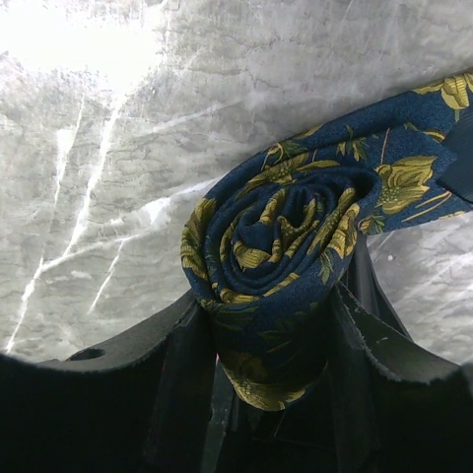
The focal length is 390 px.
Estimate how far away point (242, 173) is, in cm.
14.8
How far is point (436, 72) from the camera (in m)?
0.143
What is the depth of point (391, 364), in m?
0.071
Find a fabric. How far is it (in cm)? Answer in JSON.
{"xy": [425, 155], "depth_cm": 15.4}
